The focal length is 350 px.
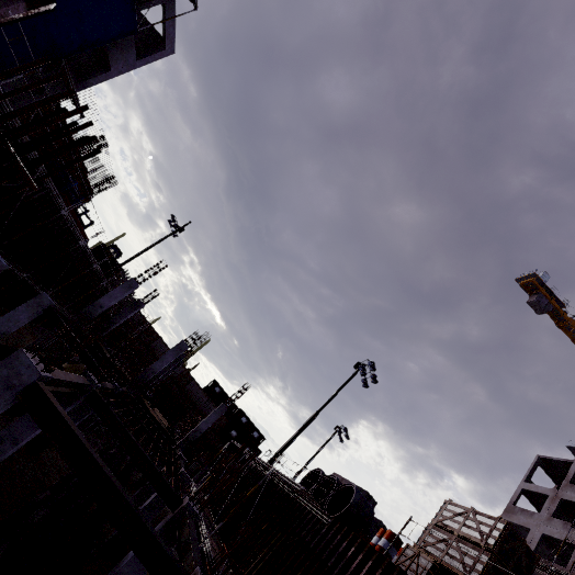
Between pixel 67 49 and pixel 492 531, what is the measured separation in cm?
2457

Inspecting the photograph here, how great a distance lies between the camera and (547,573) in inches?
1200

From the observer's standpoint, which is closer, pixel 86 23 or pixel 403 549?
pixel 403 549

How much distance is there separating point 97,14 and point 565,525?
50.4 meters

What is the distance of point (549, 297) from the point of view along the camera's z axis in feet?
179

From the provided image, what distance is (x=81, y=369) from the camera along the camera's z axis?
20.6 meters

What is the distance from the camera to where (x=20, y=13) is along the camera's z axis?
3.99 meters

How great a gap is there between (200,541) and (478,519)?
1569cm

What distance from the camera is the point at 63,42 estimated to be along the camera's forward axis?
15693 millimetres

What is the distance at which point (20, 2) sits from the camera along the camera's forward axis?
3907mm

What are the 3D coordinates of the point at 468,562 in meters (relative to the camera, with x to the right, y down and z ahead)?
(4.54, 7.03, 9.25)

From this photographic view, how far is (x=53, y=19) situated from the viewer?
14664mm

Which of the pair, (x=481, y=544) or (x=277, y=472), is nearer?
(x=481, y=544)

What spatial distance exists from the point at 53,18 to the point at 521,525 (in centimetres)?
5188

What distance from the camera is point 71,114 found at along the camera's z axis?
7.25ft

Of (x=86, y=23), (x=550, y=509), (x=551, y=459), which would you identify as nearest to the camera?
(x=86, y=23)

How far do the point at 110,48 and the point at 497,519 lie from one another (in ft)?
89.3

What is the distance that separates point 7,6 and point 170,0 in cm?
2127

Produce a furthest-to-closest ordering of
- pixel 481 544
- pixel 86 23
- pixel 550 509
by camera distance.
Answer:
1. pixel 550 509
2. pixel 86 23
3. pixel 481 544

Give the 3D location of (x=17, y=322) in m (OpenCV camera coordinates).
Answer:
(-11.75, 1.50, 14.32)

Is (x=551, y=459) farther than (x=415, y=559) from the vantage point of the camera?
Yes

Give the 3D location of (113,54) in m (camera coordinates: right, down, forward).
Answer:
(-10.33, -13.66, 20.04)

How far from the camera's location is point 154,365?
66.0 ft
